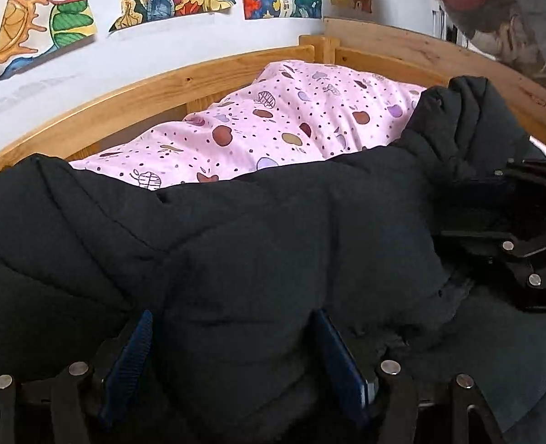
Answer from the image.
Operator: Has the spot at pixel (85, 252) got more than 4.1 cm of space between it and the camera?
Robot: Yes.
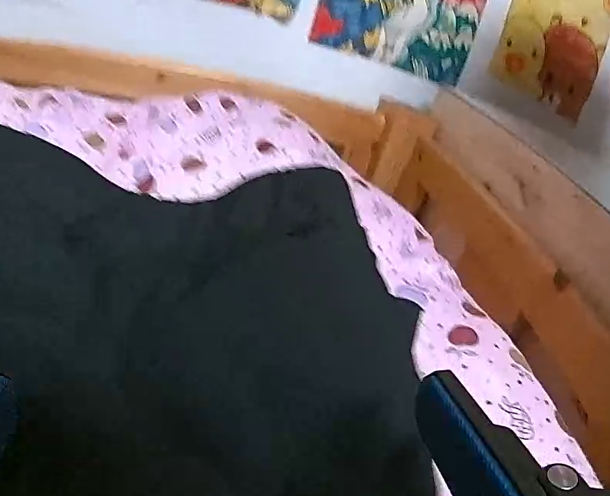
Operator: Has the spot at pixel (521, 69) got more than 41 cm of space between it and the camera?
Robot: Yes.
